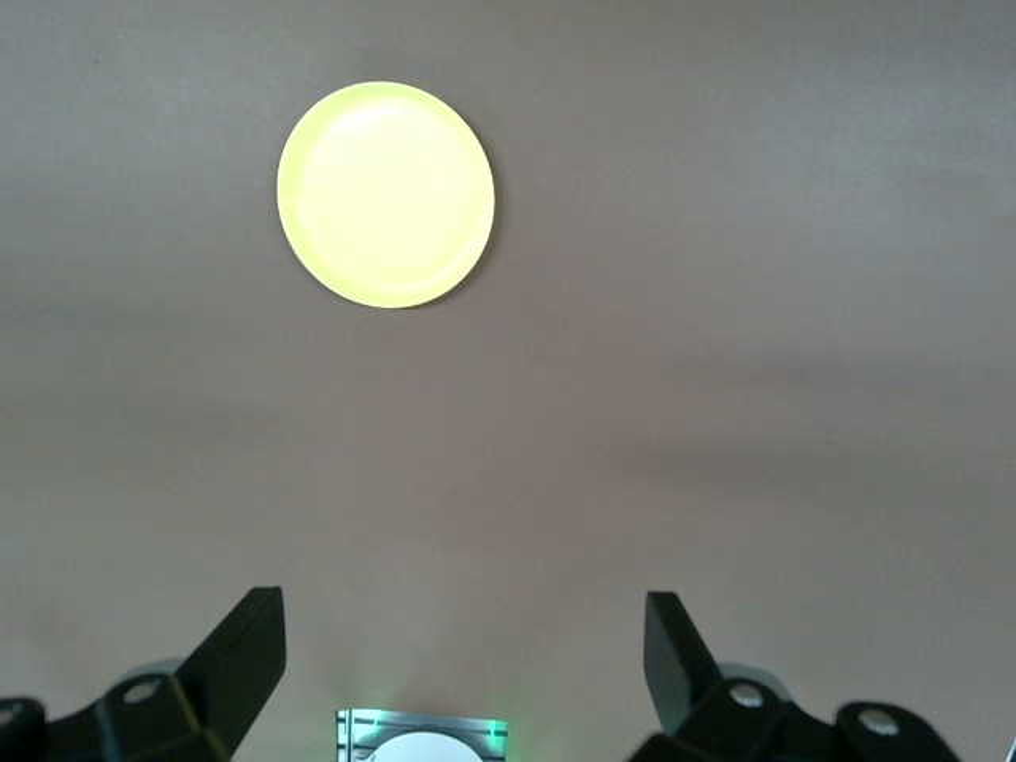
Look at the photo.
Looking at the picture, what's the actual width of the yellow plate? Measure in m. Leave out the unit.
0.183

